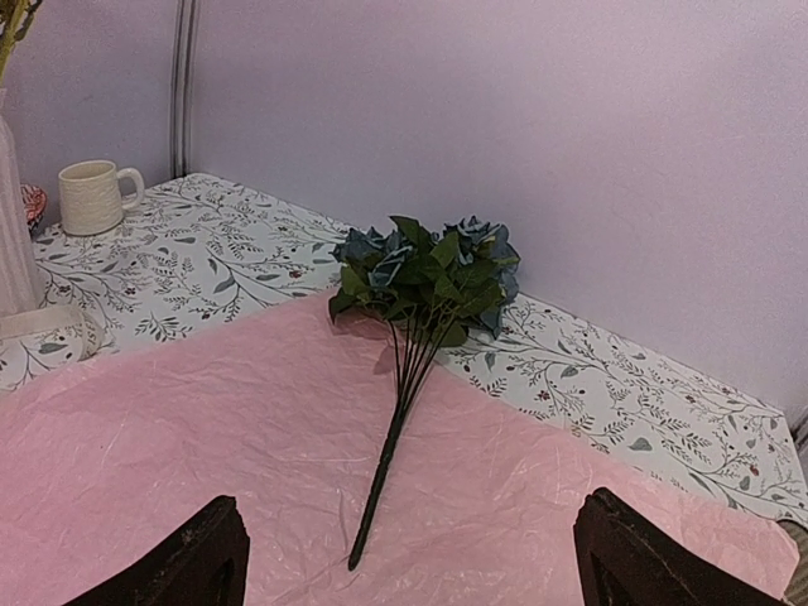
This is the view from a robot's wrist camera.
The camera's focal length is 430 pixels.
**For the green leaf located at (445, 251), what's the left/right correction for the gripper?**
42mm to the right.

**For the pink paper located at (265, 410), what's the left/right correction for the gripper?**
115mm to the left.

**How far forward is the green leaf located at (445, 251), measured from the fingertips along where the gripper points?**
Roughly 367mm.

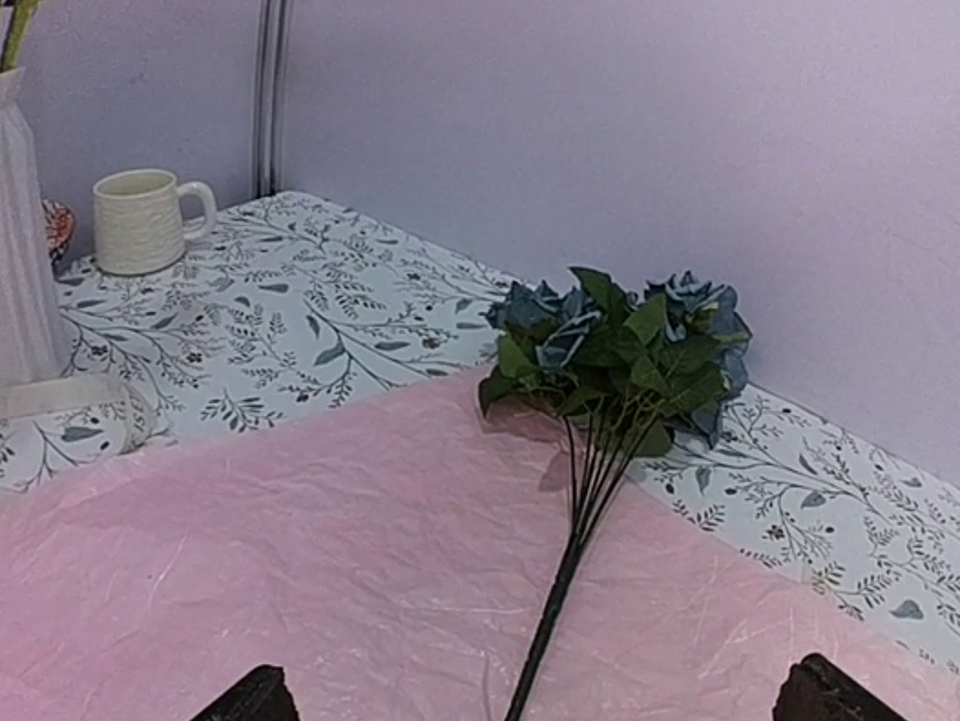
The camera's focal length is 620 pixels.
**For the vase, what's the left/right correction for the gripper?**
358mm to the left.

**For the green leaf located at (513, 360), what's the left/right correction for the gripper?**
12mm to the left.

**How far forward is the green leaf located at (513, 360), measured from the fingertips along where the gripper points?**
Roughly 368mm.

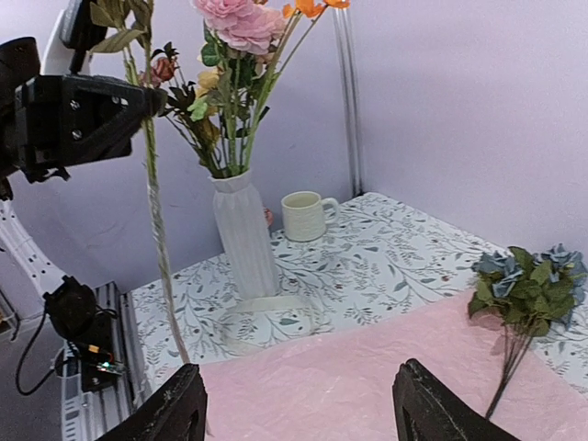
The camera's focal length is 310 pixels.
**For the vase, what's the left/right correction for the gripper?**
84mm to the left.

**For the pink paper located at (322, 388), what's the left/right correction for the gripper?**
35mm to the right.

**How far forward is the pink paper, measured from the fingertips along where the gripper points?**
Roughly 180mm.

